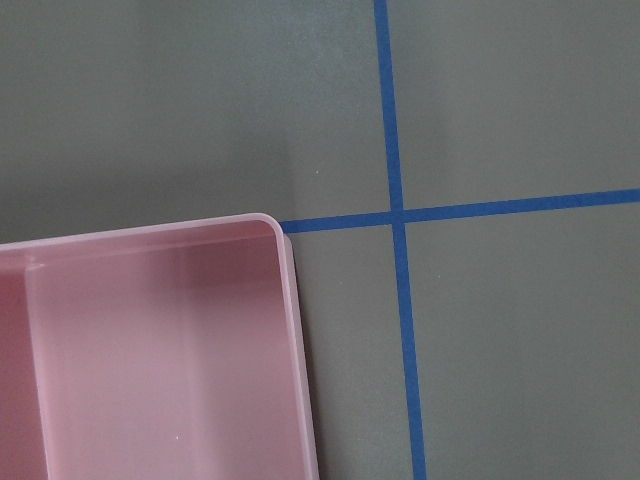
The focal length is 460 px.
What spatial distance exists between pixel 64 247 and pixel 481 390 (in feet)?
1.040

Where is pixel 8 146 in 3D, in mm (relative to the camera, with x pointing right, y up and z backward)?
(-263, 77, -387)

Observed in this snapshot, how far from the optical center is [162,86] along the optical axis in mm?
378

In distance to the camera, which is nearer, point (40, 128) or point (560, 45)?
point (560, 45)

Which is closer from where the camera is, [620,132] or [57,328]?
[620,132]

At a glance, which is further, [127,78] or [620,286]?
[127,78]

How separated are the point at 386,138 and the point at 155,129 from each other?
188mm

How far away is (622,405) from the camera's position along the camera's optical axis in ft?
1.160

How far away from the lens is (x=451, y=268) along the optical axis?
36.3 centimetres

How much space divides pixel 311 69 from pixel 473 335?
246mm

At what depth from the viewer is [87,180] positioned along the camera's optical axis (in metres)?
0.382

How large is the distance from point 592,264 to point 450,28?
214 mm

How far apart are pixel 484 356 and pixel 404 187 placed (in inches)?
5.75

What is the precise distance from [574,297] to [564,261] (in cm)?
2.9

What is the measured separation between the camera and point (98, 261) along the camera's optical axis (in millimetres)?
378

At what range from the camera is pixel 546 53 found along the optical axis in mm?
357

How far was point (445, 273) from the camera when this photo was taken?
36.3 centimetres

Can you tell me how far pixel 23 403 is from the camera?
0.367 meters

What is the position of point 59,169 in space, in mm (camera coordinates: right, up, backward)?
(-218, 57, -384)

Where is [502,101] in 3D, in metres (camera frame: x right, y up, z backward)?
(0.141, 0.107, -0.360)

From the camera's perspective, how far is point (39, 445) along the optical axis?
37.7 cm
